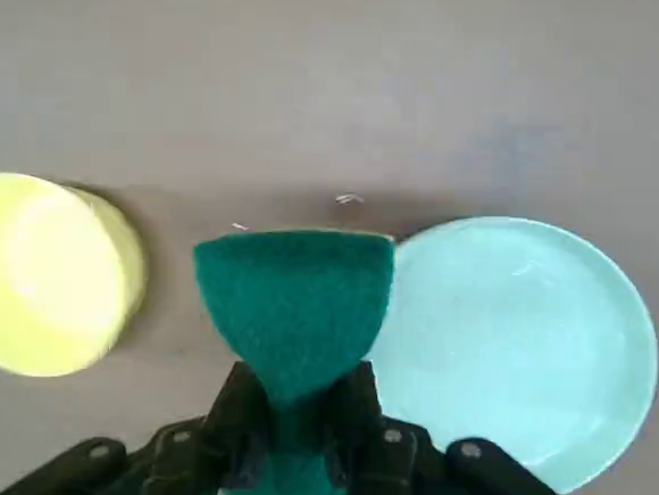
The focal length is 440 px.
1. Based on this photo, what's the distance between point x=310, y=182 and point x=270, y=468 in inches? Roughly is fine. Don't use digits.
Seven inches
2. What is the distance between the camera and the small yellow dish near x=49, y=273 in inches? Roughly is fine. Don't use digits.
Eleven inches
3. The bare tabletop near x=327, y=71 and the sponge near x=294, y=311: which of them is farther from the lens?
The bare tabletop
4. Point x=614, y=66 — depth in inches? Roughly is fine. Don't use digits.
Nine inches
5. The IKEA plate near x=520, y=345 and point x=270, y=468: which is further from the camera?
The IKEA plate near x=520, y=345
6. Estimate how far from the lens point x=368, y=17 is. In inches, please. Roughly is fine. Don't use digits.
Ten inches
